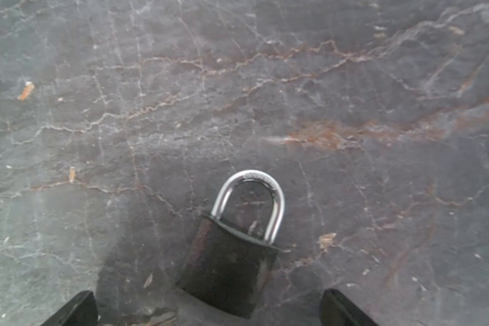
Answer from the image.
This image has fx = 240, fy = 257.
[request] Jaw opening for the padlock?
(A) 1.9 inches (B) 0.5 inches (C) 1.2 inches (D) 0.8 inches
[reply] (C)
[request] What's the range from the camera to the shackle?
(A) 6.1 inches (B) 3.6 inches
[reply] (B)
